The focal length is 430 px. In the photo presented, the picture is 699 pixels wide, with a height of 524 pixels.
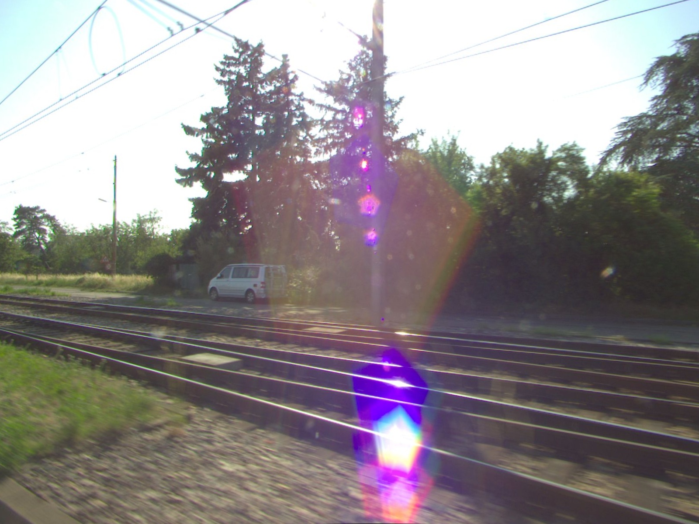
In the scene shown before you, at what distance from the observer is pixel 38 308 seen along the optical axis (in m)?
19.3

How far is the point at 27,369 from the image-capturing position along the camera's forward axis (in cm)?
587

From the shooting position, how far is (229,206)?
37.3 m

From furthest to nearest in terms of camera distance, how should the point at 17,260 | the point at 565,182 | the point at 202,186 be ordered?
the point at 17,260 → the point at 202,186 → the point at 565,182

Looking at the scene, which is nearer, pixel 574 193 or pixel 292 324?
pixel 292 324

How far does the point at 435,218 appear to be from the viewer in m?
17.4

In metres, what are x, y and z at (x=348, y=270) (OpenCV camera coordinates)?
(-0.04, 0.44, 21.82)

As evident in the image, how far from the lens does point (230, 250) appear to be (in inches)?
1165

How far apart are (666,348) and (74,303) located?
75.9 ft

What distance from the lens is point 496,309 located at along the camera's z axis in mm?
16231

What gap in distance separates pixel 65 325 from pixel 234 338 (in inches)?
230

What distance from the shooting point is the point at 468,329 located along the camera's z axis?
10.7 metres

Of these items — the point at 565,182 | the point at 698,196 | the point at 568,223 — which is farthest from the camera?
the point at 698,196

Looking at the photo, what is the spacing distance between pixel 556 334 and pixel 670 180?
1813cm

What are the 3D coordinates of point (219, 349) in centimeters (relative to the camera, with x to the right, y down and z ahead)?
(-259, 169, 872)

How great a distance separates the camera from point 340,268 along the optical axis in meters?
23.0

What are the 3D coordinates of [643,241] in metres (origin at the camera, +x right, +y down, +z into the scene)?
(9.76, -0.65, 13.72)

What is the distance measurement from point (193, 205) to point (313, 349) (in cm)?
3384

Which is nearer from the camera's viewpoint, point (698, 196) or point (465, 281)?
point (465, 281)

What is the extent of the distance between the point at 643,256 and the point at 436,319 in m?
7.12

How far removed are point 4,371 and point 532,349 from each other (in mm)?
7997

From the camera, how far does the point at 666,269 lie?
13.4m

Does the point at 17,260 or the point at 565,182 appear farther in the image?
the point at 17,260
